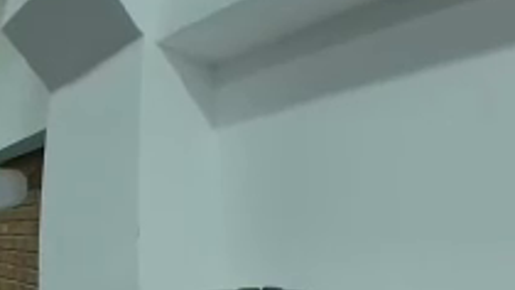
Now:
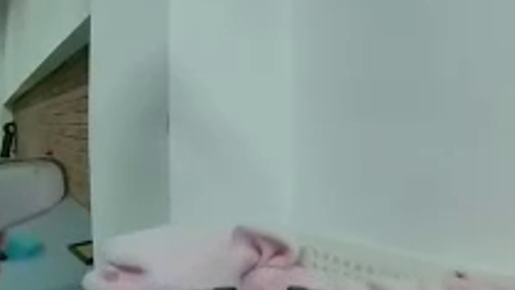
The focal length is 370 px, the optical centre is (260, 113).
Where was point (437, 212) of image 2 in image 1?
[322, 282]
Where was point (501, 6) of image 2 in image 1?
[351, 153]
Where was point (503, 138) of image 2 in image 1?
[357, 231]
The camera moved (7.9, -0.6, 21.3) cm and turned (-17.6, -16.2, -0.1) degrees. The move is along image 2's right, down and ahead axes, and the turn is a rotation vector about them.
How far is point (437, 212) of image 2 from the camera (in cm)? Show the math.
In image 1: (322, 282)
Lens distortion: too large to triangulate
Depth by eye ~ 36.4 cm
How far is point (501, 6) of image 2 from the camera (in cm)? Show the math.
In image 1: (351, 153)
Lens distortion: too large to triangulate
Depth by eye ~ 31.5 cm
